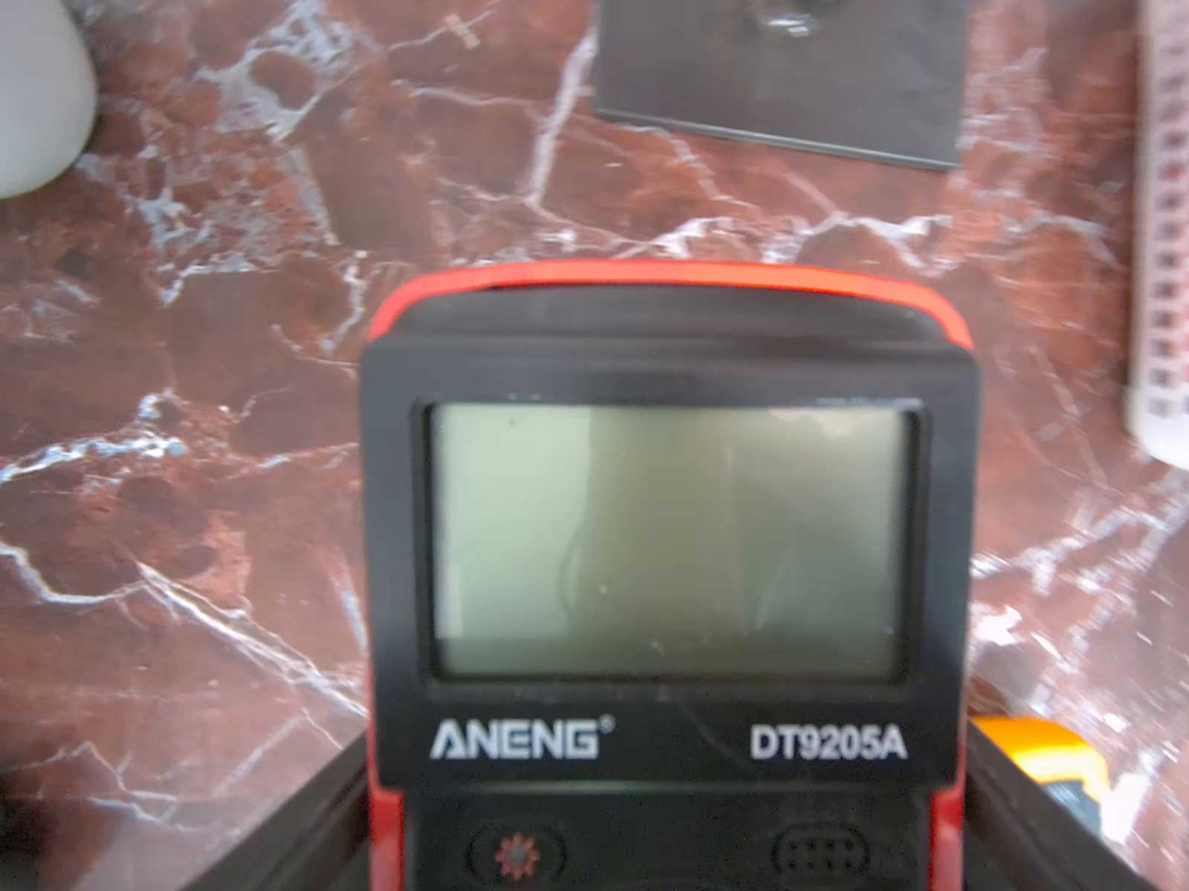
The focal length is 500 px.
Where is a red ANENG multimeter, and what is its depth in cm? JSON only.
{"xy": [666, 369], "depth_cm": 6.3}
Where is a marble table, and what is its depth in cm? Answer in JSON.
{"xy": [190, 462], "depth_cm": 16.2}
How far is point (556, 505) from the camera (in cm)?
6.4
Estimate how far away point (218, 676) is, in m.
0.165
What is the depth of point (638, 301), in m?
0.067
